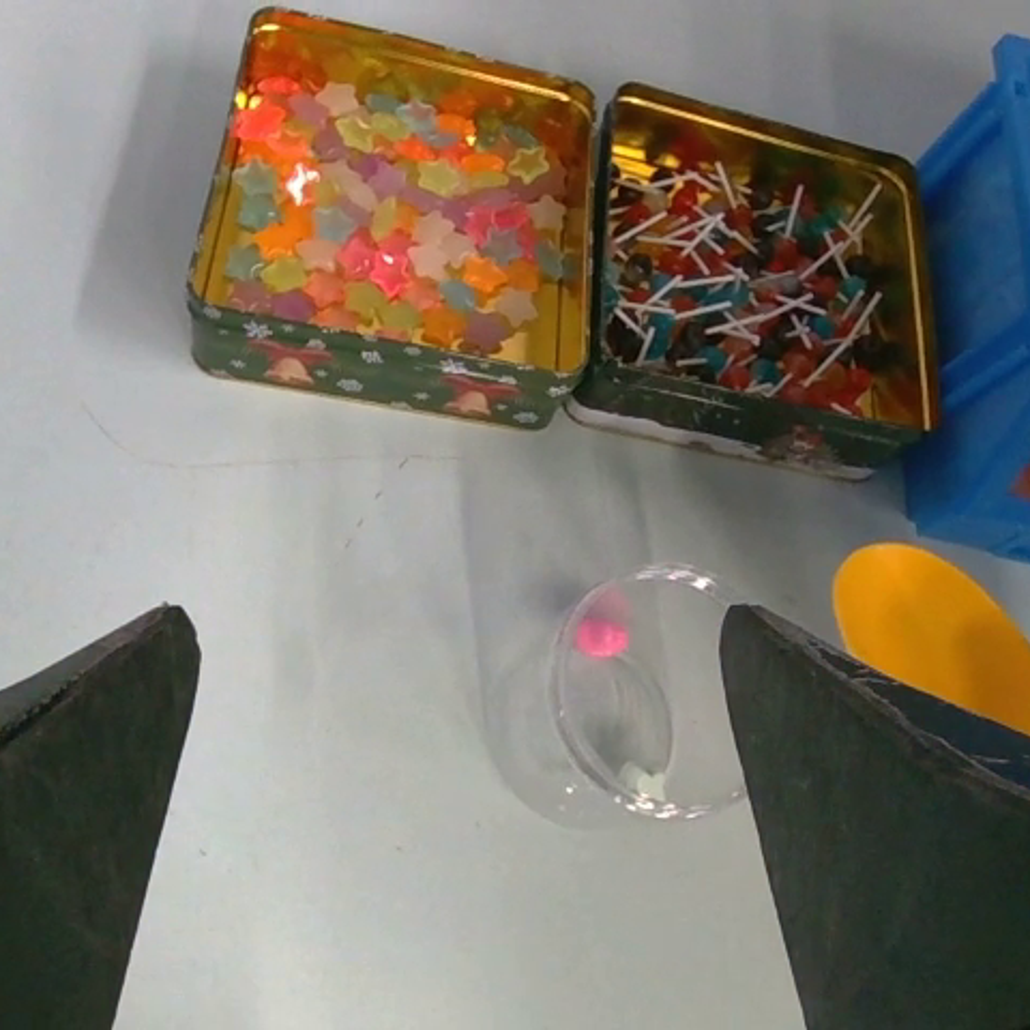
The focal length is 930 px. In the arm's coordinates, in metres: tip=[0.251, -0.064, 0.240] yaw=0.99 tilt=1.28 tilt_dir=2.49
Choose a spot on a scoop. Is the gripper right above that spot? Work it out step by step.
Scoop: at (921, 621)
Spot straight below the gripper: (334, 787)
Error right in the image ≈ 0.199 m
Error up in the image ≈ 0.049 m
Image right, in the arm's axes = (cos(yaw), sin(yaw)) = (cos(0.99), sin(0.99)) = (0.549, 0.836)
Image up, in the arm's axes = (-sin(yaw), cos(yaw)) = (-0.836, 0.549)
Move = error right × image right + error up × image up = 0.199 × (0.549, 0.836) + 0.049 × (-0.836, 0.549) = (0.068, 0.193) m
New position = tip + move = (0.251, -0.064) + (0.068, 0.193) = (0.319, 0.129) m
Distance to move = √(0.068² + 0.193²) = 0.205 m
Lined up (within 0.02 m)? 0.205 ≥ 0.02, so no
